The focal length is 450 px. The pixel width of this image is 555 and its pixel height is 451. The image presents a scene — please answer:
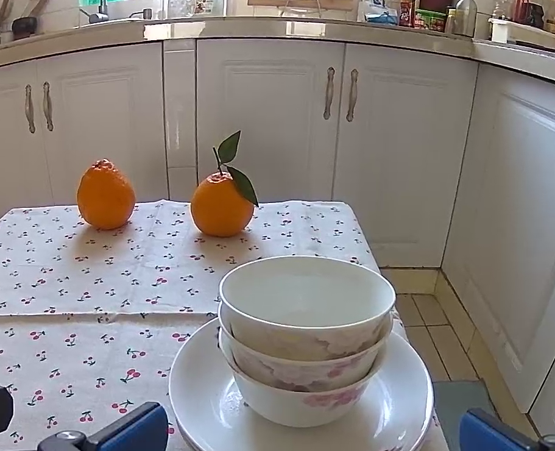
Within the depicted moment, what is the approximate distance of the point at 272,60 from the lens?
1.151m

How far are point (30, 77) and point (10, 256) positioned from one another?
82.3 cm

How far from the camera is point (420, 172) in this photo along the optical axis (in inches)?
50.88

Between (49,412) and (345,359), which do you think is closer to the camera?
(345,359)

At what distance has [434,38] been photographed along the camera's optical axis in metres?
1.084

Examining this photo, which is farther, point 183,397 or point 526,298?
point 526,298

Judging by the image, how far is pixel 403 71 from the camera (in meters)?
1.161

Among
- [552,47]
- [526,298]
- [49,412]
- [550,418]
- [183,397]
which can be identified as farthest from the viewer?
[552,47]

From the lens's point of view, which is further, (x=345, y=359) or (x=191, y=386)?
(x=191, y=386)

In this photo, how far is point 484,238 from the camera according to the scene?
1.143 meters

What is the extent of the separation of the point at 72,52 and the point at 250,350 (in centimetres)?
116.5

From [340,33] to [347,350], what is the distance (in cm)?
101.9

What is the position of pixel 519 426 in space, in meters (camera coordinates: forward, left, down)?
(0.861, -0.557, 0.445)

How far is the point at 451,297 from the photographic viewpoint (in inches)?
52.41

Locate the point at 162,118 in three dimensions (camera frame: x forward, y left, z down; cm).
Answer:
(120.8, 31.5, -30.1)

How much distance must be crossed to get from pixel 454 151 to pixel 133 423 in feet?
4.295

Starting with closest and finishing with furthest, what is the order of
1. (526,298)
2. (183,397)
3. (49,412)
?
(183,397) < (49,412) < (526,298)

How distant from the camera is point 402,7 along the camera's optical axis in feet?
4.780

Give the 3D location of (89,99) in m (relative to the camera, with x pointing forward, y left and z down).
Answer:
(1.167, 0.524, -0.369)

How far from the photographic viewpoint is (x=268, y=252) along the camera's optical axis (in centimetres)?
56.5

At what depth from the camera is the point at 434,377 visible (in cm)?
110.9

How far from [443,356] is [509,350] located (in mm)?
260

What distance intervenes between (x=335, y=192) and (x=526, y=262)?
1.917 feet
